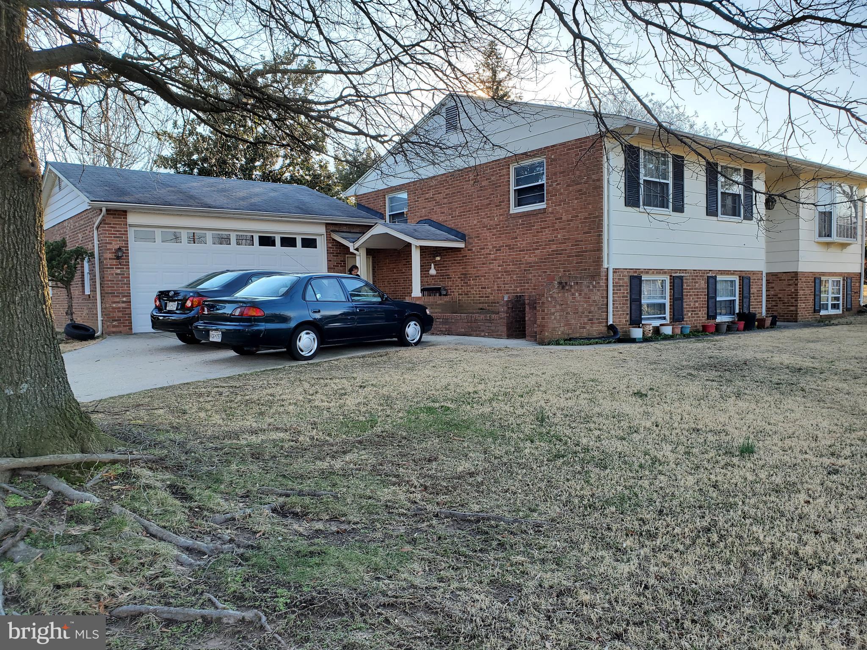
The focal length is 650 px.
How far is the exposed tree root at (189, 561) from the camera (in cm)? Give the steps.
Edge pixels: (176, 554), (200, 566)
Actual size ~ 13.7 cm
Size in the image = sqrt((200 - 176)**2 + (566 - 554)**2) = 27 px
Distance from the camera = focal length * actual size / size in the image = 650 * 13.7 / 27 = 329.8 cm
